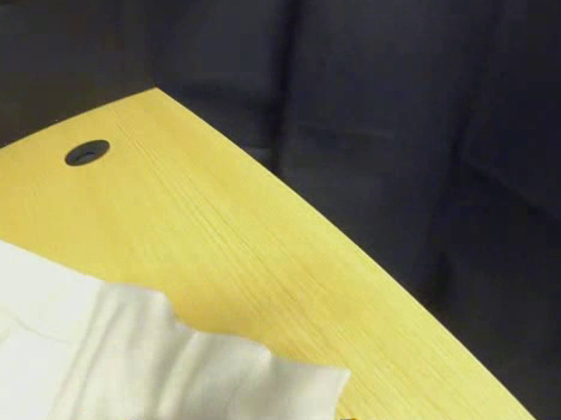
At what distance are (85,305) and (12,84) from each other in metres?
0.37

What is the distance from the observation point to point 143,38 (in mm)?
458

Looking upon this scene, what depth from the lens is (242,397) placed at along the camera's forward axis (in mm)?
176

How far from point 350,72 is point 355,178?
17.4 centimetres

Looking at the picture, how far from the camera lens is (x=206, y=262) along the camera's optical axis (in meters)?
0.26

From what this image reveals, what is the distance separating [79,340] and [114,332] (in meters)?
0.03

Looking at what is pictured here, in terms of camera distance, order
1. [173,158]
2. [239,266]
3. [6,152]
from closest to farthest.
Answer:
[239,266], [173,158], [6,152]

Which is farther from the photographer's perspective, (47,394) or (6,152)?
(6,152)

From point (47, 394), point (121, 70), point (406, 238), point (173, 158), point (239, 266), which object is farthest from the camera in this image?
point (406, 238)

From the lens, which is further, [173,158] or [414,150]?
[414,150]

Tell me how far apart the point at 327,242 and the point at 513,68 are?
351 mm

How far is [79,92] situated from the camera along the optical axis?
0.46 metres

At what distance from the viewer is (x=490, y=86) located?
0.40m

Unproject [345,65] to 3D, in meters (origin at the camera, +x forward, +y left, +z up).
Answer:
(0.465, -0.090, 0.215)

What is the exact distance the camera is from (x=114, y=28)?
1.378 feet

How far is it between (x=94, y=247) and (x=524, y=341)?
1.910 feet

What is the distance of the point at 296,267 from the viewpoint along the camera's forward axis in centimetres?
25.7

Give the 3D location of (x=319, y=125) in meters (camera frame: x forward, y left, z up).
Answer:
(0.524, -0.056, 0.135)

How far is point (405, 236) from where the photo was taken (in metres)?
0.58

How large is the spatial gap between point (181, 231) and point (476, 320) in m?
0.50

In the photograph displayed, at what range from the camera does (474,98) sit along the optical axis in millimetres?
426

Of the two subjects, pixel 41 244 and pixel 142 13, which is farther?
pixel 142 13

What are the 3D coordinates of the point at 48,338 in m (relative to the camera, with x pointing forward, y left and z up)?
(0.205, 0.151, -0.092)
